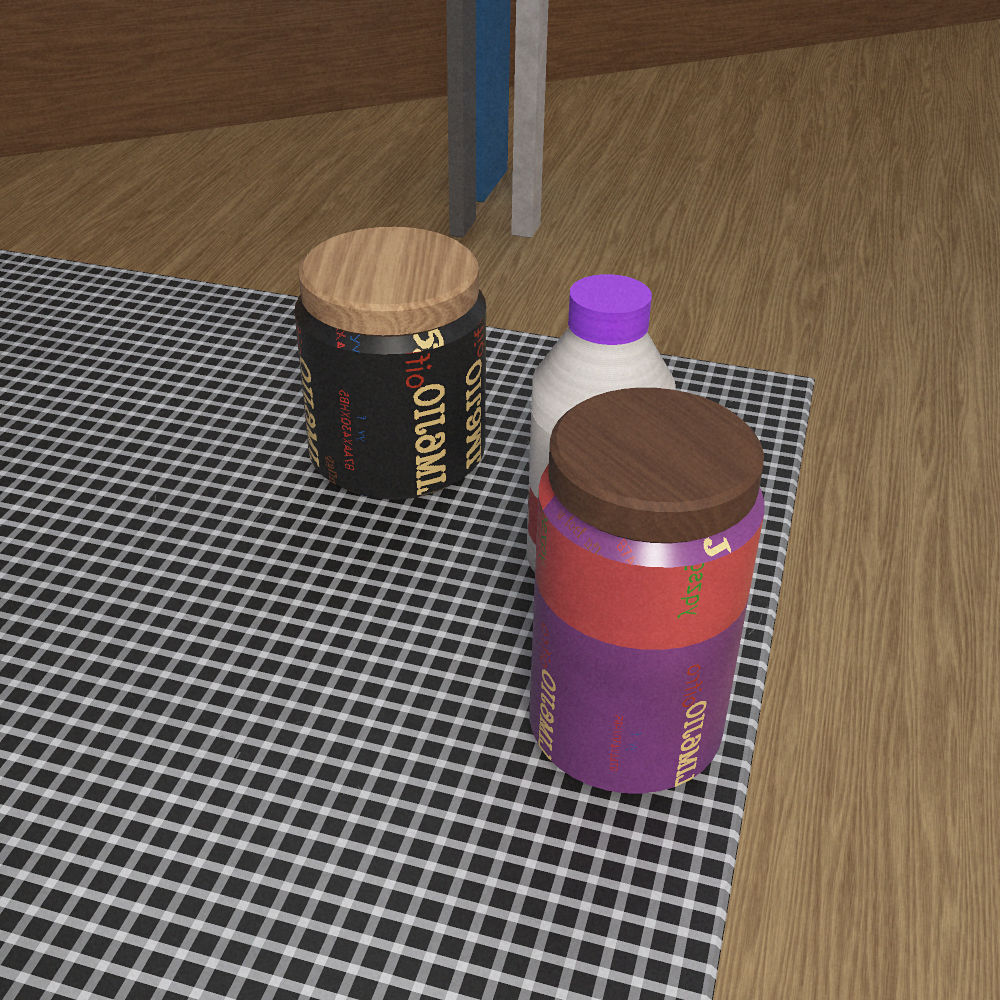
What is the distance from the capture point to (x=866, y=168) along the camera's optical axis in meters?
2.95

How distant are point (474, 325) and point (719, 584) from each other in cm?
19.8

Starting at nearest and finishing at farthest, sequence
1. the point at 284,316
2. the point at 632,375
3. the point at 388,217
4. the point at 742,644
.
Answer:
the point at 632,375 → the point at 742,644 → the point at 284,316 → the point at 388,217

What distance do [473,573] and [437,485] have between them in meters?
0.05

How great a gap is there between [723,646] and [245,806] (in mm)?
170

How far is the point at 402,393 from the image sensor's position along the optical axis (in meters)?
0.51

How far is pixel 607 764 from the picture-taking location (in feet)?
1.32

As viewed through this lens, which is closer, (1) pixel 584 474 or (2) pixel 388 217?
(1) pixel 584 474

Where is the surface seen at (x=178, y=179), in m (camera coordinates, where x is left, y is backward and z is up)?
(0.753, -2.838, 0.751)

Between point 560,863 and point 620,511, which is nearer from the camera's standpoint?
point 620,511

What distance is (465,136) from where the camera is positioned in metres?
2.49

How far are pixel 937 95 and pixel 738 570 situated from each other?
3412mm

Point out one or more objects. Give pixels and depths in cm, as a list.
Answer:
- jar (392, 361): 49.7 cm

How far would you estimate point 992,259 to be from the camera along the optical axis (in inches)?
100.93

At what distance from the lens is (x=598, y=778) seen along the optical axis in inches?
16.13

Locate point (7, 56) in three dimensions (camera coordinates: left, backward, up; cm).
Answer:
(114.1, -280.7, 102.7)

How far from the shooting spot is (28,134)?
292.3 cm

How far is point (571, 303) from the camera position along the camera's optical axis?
442 millimetres
